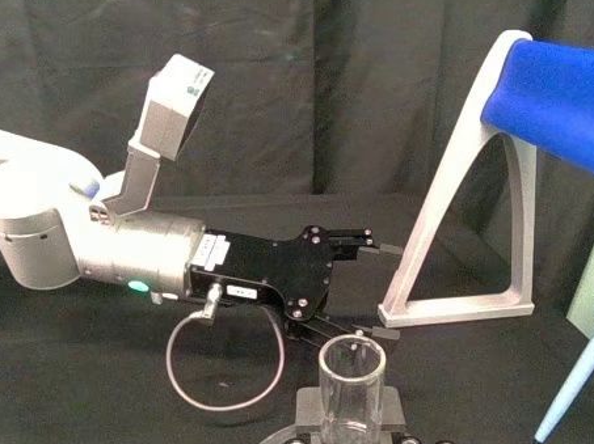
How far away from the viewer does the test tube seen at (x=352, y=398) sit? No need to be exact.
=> I'd say 0.13 meters.
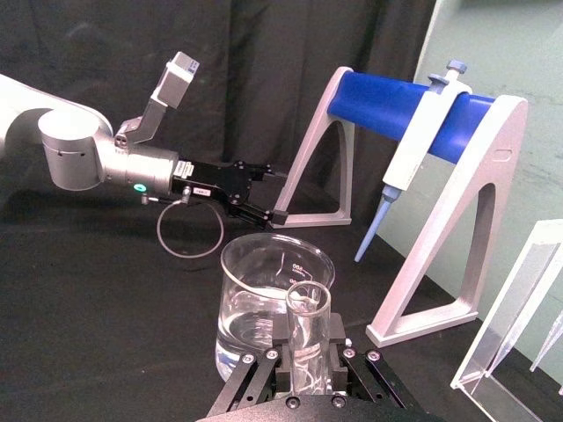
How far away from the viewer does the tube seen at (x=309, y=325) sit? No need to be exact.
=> I'd say 0.13 meters.
